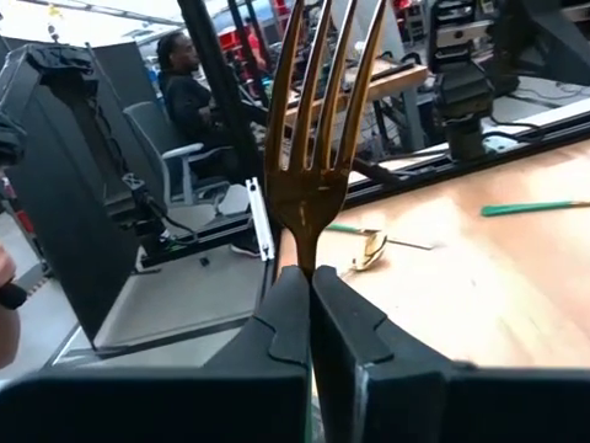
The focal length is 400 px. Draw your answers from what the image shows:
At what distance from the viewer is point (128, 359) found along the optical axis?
2.267 m

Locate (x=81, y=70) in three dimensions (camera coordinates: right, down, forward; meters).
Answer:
(-0.370, -0.261, 0.668)

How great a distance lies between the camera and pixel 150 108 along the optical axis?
316.2 centimetres

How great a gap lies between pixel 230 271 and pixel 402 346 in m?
2.856

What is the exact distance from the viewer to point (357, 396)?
6.4 centimetres

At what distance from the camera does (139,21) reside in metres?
4.214

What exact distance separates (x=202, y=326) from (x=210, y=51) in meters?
1.965

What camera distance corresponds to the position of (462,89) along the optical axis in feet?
2.037

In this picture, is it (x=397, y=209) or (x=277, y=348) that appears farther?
(x=397, y=209)

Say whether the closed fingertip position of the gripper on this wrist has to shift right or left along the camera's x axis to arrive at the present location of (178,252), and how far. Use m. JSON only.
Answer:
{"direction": "left", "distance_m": 0.245}

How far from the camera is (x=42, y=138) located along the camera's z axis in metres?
2.464

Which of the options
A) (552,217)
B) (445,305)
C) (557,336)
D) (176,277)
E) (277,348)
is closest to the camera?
(277,348)

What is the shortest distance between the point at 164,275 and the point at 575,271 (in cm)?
309.5

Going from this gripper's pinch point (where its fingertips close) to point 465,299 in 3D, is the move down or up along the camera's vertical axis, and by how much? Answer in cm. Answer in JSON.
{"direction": "down", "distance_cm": 6.3}

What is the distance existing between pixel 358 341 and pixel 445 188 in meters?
0.656

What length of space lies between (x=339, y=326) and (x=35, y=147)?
2.856 m

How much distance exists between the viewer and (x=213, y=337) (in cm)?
220.8

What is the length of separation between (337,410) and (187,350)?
2285mm

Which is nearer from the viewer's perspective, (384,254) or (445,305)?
(445,305)

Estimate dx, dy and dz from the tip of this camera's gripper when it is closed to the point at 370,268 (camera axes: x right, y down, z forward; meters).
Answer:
(0.095, 0.044, 0.428)

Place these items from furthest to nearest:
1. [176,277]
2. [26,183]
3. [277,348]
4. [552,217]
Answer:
[176,277], [26,183], [552,217], [277,348]

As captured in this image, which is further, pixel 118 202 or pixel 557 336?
pixel 118 202

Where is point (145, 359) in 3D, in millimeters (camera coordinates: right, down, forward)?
(-850, 786, 2216)

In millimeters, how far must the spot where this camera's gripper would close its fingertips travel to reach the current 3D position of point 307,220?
19

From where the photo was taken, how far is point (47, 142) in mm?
2501

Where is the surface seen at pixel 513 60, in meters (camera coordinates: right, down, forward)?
(0.152, -0.112, 0.287)

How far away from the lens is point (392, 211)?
66.4 cm
